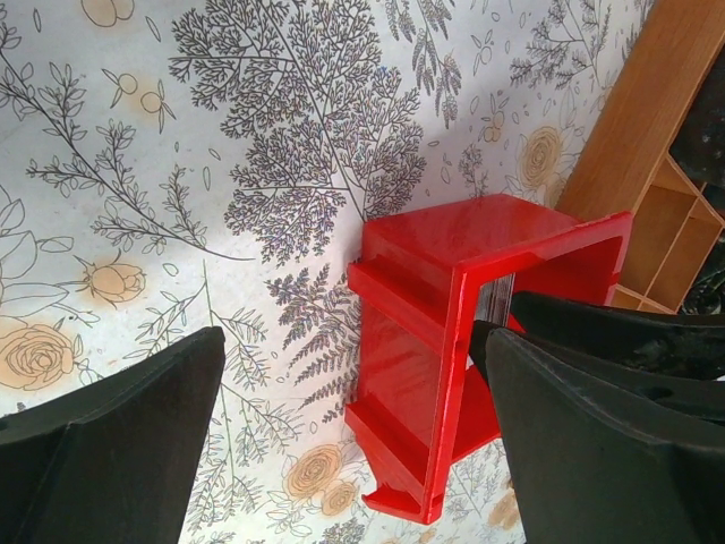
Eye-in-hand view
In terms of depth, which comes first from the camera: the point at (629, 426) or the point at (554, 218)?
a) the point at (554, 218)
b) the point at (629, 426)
b

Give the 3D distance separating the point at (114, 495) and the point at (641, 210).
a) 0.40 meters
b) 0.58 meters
a

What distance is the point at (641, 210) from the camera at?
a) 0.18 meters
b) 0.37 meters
b

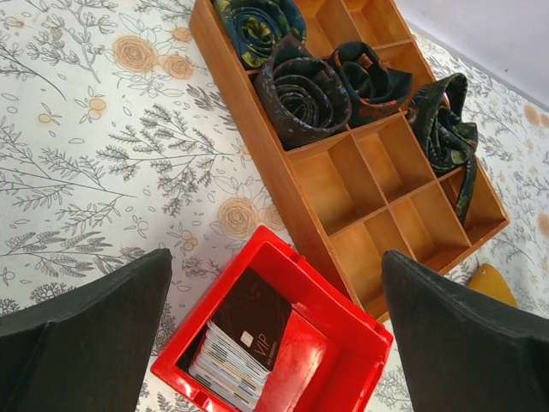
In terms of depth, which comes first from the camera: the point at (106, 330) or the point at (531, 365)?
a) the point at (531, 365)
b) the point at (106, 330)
a

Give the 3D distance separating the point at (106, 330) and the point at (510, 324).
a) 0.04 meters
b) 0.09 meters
b

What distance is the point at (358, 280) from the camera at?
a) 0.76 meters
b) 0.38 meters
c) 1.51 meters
b

